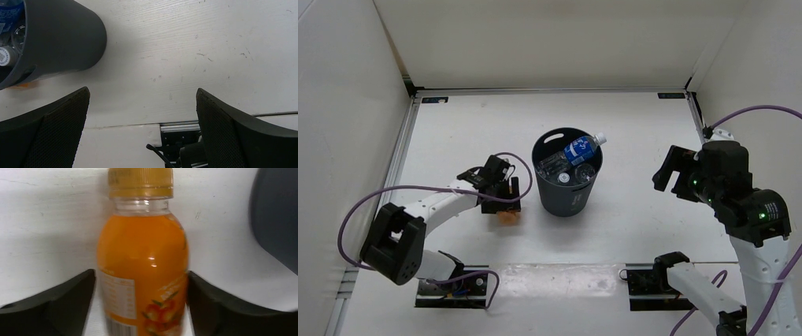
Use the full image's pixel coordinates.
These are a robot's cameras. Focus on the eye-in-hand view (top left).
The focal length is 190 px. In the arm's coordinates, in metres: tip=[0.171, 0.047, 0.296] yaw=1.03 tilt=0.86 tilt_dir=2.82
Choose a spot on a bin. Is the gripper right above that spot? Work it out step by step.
Bin: at (61, 38)
Spot straight below the gripper: (179, 72)
Error right in the image ~ -0.159 m
Error up in the image ~ 0.057 m
Image right, in the arm's axes = (cos(yaw), sin(yaw)) = (cos(1.03), sin(1.03)) = (0.515, 0.857)
Image up, in the arm's axes = (-sin(yaw), cos(yaw)) = (-0.857, 0.515)
Move = error right * image right + error up * image up = -0.159 * (0.515, 0.857) + 0.057 * (-0.857, 0.515) = (-0.131, -0.107) m
Target = tip + move = (0.171, 0.047) + (-0.131, -0.107) = (0.040, -0.060) m
Distance to move = sqrt((-0.131)**2 + (-0.107)**2) = 0.169 m
Lined up (within 0.02 m)? 0.169 >= 0.02, so no
